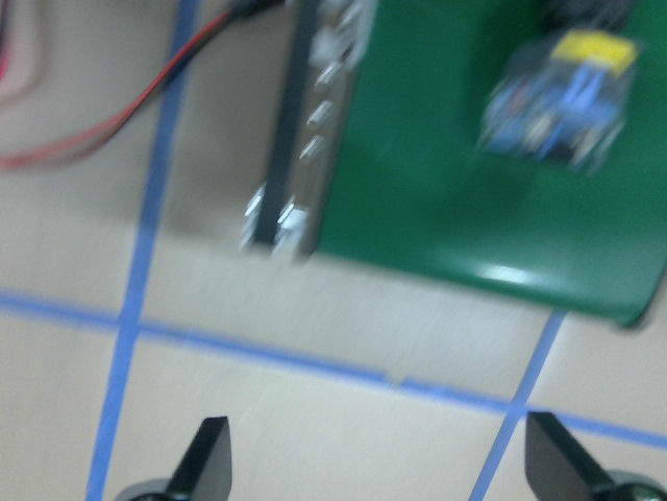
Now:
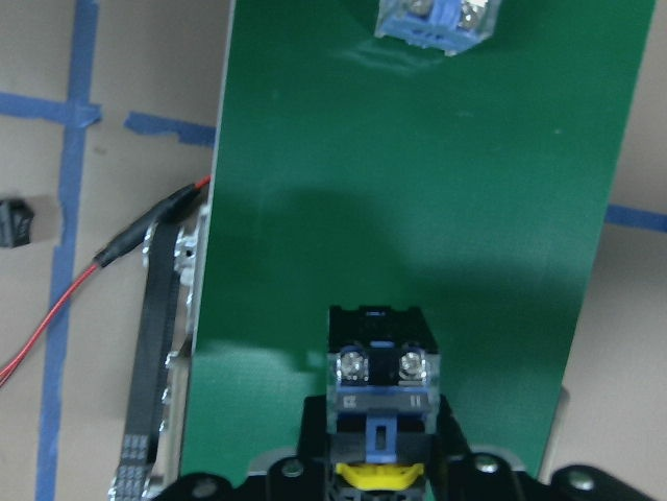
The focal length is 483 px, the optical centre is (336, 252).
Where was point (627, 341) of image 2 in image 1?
out of view
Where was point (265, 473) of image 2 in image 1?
on the gripper
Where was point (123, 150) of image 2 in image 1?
out of view
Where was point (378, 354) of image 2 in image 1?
moved
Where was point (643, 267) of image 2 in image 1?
out of view
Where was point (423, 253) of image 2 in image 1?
out of view
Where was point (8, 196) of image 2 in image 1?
out of view
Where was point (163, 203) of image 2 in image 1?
out of view
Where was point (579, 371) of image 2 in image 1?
out of view
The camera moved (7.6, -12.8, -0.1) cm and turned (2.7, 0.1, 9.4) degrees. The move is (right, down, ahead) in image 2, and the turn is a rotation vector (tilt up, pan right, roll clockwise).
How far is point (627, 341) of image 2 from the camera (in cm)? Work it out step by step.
Same point in image 1: out of view, so can't triangulate
Depth: about 28.9 cm
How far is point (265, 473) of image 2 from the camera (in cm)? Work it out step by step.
Same point in image 1: it moves with the camera, so can't triangulate
Depth: about 11.3 cm
